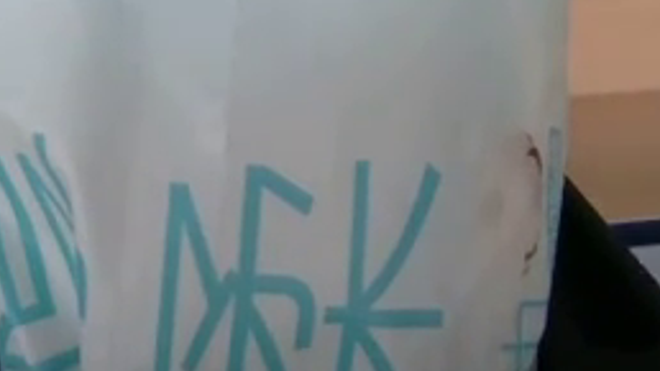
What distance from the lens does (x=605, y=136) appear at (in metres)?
0.553

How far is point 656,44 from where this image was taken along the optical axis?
560 mm

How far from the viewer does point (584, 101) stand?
23.04 inches

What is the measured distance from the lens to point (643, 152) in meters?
0.527

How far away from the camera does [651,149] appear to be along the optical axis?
528mm
